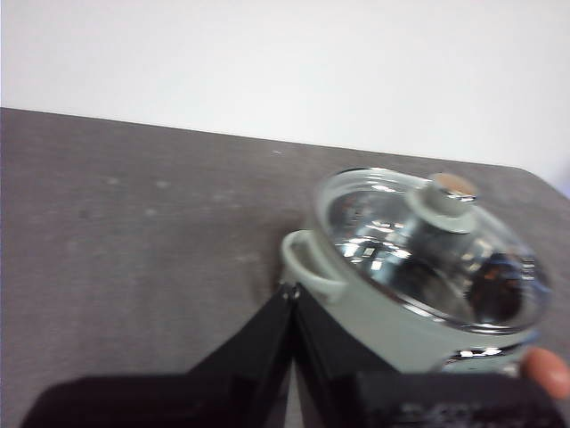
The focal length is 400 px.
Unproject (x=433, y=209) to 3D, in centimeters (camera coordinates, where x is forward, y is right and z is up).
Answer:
(36.5, 12.8, 0.5)

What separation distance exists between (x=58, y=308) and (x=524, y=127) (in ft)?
3.50

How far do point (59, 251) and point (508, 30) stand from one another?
0.89 metres

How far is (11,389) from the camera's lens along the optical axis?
1.023ft

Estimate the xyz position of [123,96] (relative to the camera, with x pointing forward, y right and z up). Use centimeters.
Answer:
(69.8, -28.9, 20.2)

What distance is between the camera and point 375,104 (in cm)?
85.7

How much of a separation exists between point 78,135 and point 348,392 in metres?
0.69

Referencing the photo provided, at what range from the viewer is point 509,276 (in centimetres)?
42.7

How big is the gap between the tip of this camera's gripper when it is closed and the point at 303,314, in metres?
0.03

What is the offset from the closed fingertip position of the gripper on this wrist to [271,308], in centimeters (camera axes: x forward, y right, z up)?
(-2.4, -0.5, 0.1)

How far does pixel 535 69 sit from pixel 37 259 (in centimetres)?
101.1

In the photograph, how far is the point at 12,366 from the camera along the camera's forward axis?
0.33 meters

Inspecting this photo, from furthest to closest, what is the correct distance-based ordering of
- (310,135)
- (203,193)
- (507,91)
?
(507,91) > (310,135) > (203,193)

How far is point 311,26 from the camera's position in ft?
2.34

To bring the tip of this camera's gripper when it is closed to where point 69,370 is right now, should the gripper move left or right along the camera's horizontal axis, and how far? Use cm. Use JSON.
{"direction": "left", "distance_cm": 18.4}

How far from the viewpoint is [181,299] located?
42.8 cm

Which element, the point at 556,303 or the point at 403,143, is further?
the point at 403,143

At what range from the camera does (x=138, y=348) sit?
14.54 inches

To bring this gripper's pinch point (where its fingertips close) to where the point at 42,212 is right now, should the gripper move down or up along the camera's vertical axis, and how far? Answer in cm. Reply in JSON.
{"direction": "up", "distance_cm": 2.9}

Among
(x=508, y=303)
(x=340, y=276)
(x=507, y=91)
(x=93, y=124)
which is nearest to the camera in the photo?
(x=340, y=276)

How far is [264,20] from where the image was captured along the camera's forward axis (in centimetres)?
68.6

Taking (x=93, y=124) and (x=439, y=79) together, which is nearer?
(x=93, y=124)

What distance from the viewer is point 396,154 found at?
0.94 meters

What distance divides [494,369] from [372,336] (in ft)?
0.34

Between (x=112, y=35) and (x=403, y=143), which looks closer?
(x=112, y=35)

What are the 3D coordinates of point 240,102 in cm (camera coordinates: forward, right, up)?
(76.8, -9.6, 21.2)

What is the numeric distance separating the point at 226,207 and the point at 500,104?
0.73 m
